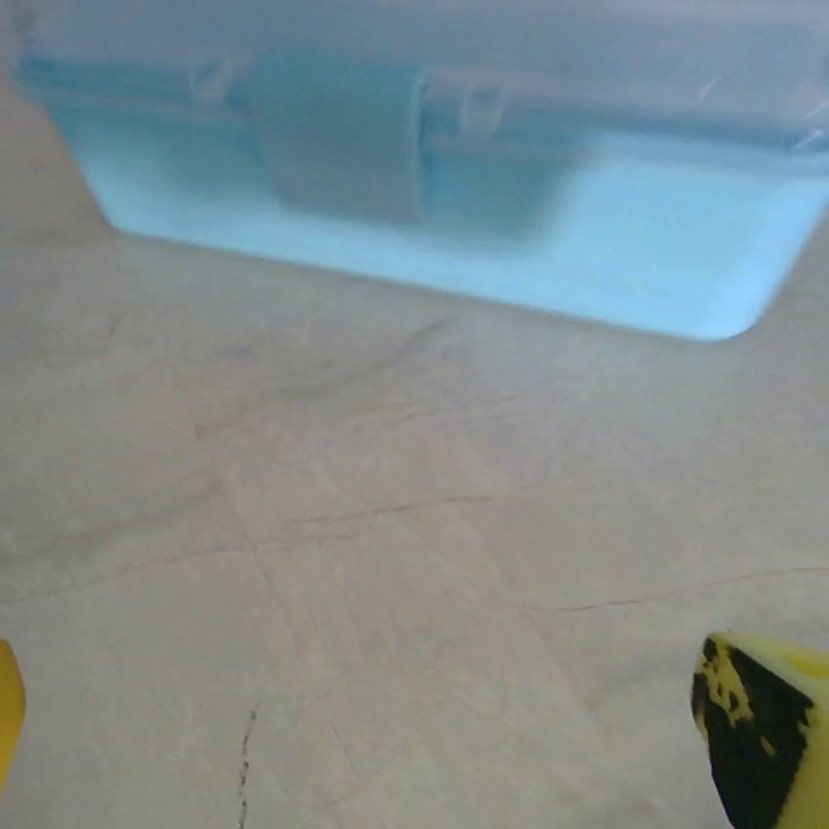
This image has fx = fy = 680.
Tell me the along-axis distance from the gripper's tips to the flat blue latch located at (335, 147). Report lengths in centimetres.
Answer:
Roughly 14.0 centimetres.
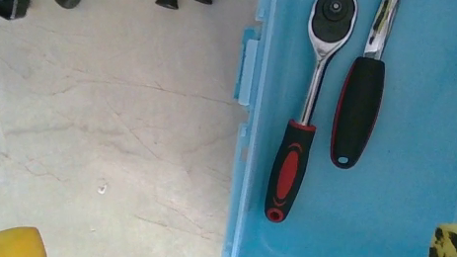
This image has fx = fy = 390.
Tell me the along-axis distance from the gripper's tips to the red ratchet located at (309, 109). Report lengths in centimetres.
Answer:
Roughly 14.3 centimetres.
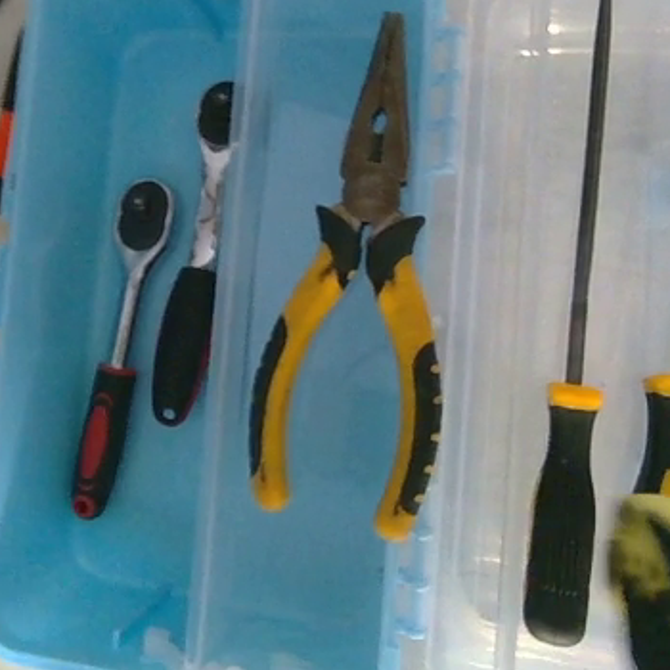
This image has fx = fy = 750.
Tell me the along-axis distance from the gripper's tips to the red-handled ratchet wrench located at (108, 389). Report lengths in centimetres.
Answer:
Roughly 19.6 centimetres.
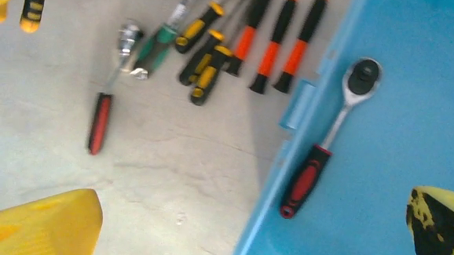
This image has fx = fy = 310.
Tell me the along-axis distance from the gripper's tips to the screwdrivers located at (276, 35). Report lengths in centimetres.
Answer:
Roughly 20.9 centimetres.
